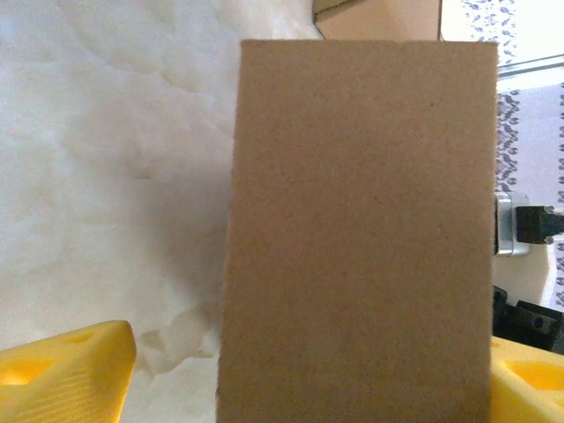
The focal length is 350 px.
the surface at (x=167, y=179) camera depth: 15.2 cm
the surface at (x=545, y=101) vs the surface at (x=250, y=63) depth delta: 58.2 cm
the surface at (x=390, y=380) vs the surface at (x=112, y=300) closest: the surface at (x=390, y=380)
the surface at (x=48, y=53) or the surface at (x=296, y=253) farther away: the surface at (x=48, y=53)
